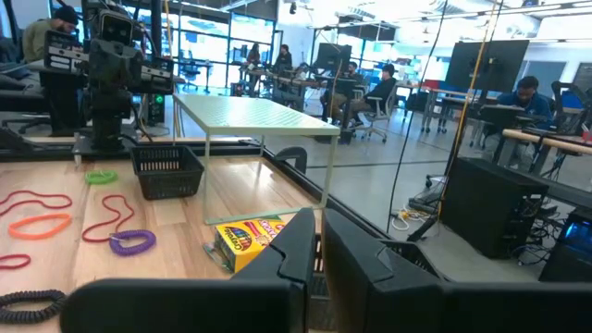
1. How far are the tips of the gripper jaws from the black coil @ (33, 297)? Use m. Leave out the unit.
0.33
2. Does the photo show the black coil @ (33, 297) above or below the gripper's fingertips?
below
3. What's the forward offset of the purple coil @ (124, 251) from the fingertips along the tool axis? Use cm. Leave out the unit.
21
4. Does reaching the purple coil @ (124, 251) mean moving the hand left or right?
left
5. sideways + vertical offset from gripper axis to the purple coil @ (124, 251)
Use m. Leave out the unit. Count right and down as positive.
-0.22, 0.17
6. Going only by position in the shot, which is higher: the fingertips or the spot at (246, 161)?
the spot at (246, 161)
